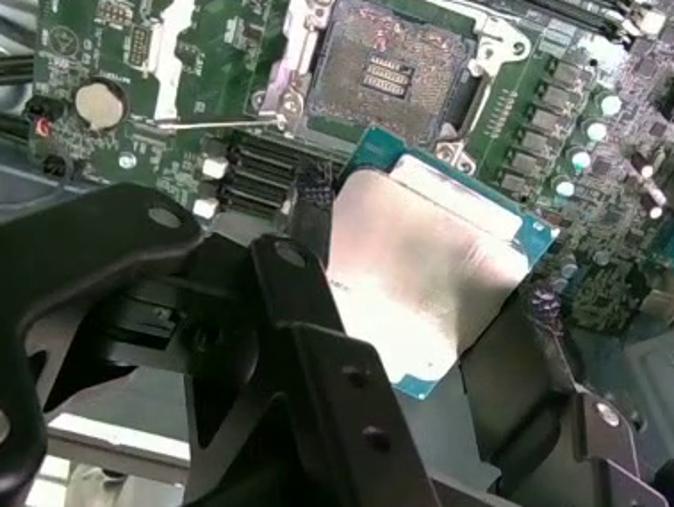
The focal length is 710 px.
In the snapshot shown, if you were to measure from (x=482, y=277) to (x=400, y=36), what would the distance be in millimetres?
172

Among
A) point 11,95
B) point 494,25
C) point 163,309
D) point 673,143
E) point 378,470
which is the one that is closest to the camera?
point 378,470

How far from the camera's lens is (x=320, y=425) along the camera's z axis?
7.6 cm

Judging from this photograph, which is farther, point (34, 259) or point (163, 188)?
point (163, 188)

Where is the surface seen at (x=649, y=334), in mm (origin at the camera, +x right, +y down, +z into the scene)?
(150, 39, 333)

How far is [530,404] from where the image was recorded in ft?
0.413

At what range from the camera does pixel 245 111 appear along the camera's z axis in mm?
314

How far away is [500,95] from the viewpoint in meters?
0.304

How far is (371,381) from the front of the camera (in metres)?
0.087

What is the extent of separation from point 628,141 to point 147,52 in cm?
21.0

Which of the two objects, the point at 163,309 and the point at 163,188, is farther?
the point at 163,188

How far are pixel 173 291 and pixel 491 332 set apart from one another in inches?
2.99

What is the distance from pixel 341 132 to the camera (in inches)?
12.39

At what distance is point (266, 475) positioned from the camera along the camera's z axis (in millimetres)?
76

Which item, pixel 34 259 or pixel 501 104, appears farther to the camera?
pixel 501 104

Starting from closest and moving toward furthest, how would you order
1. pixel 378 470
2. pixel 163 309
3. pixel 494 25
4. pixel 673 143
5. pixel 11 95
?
pixel 378 470 → pixel 163 309 → pixel 494 25 → pixel 673 143 → pixel 11 95

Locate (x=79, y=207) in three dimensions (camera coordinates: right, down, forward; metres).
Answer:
(-0.035, -0.006, 0.098)

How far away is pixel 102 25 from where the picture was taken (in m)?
0.299

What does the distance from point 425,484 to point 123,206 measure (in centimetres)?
5.9

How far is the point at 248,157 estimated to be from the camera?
1.054ft

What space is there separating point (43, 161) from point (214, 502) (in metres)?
0.291

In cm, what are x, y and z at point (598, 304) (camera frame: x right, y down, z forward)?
(13.3, 2.6, 35.6)

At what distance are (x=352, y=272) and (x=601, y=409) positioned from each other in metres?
0.056
